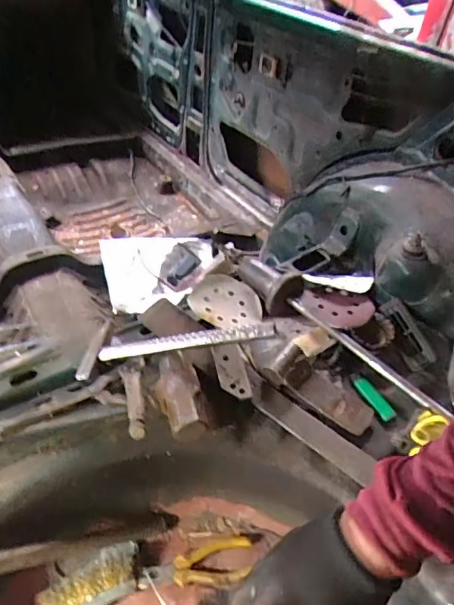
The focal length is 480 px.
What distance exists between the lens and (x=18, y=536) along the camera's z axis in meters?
0.567

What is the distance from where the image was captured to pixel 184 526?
67.5 centimetres

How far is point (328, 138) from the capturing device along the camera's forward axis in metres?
1.056

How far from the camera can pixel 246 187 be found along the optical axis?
145.7 cm

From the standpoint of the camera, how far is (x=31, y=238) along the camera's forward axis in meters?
1.301

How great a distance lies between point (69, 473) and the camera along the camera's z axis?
58.5 centimetres

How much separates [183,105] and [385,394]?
135.2cm

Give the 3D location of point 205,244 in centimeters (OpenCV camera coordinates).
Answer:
(-6.0, -16.4, 134.6)

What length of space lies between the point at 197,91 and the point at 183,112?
0.159m

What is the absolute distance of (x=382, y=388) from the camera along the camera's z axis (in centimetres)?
69.9

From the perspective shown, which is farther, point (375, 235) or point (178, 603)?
point (375, 235)

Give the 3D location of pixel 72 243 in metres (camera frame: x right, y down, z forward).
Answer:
(-0.514, -0.195, 1.589)

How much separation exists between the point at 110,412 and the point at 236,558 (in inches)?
10.81

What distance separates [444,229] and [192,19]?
1309 mm

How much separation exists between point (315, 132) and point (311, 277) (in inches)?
16.63

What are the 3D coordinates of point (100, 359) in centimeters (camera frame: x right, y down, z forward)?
(-18.4, 8.3, 69.5)

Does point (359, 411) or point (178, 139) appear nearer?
point (359, 411)

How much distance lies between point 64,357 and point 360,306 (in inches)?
18.21

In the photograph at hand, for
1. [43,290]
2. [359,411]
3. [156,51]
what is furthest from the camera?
[156,51]

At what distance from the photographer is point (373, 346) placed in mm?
727

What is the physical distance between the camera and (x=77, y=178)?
182.5 centimetres

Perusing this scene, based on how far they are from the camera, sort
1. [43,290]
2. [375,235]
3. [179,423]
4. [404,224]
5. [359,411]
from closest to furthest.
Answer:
[179,423] < [359,411] < [404,224] < [375,235] < [43,290]

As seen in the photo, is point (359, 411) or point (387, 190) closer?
point (359, 411)
